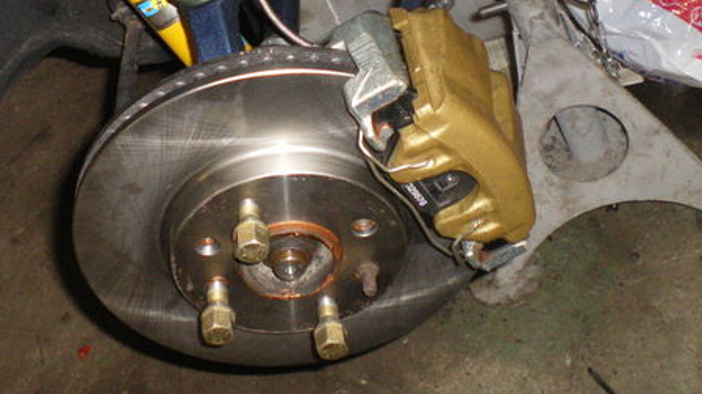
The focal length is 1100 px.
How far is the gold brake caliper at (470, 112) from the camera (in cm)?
72.2
